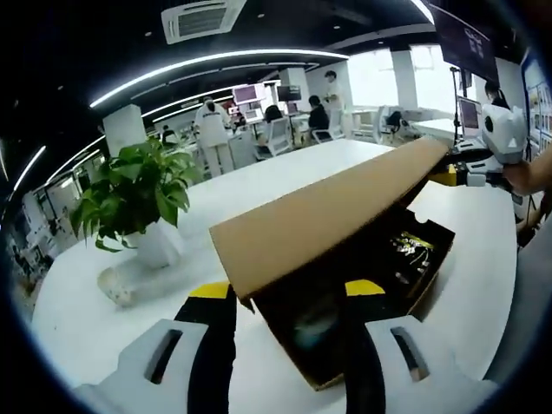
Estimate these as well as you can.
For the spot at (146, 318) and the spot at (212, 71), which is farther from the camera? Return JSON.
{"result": "spot at (212, 71)"}
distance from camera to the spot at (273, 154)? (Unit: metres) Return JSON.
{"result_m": 2.63}
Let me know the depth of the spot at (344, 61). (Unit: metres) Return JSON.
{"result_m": 4.25}
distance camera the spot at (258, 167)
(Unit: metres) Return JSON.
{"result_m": 0.94}
